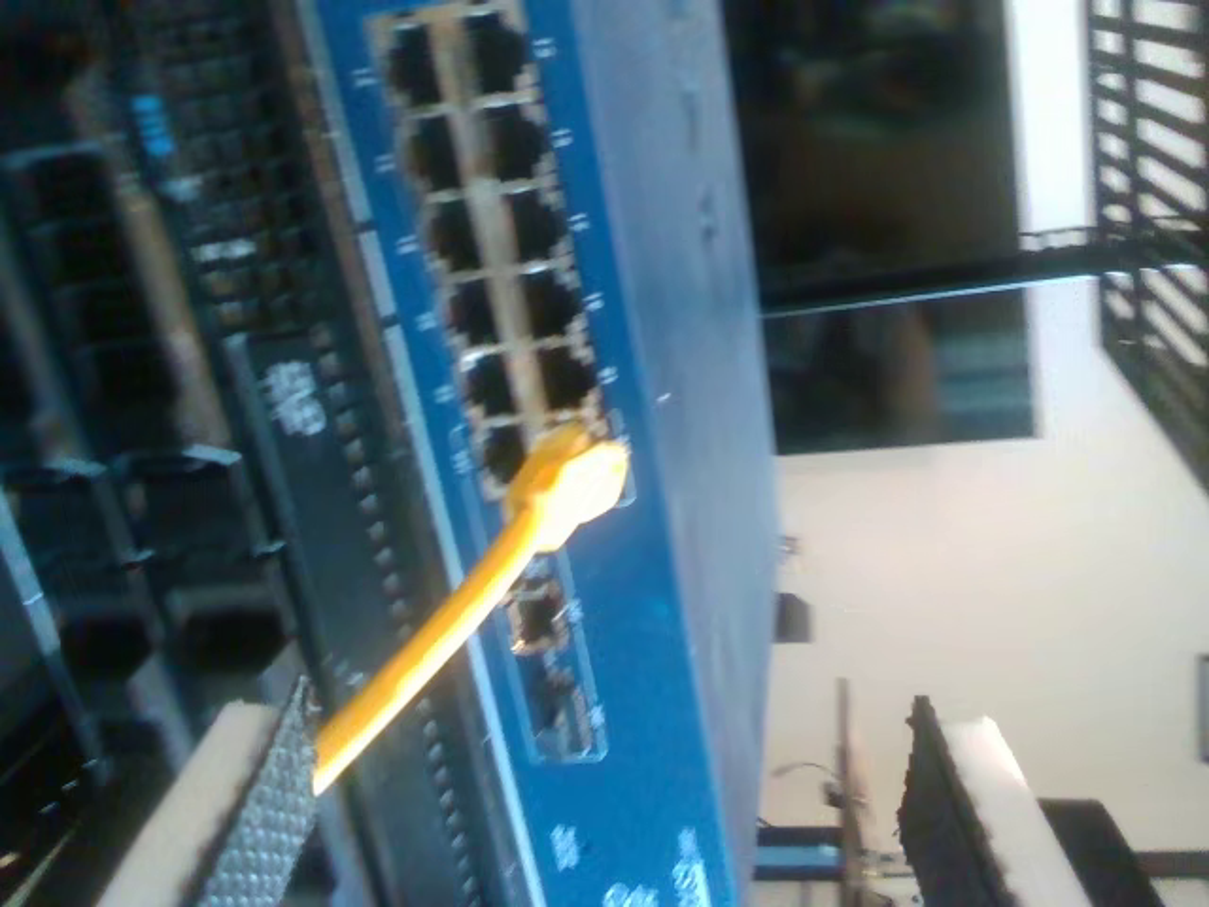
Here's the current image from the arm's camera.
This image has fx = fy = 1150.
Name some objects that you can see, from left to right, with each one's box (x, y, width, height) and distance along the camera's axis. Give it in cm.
- blue network switch: [302, 0, 474, 907]; 19.5 cm
- yellow ethernet cable: [314, 423, 315, 371]; 19.1 cm
- black metal grate: [1088, 0, 121, 488]; 45.9 cm

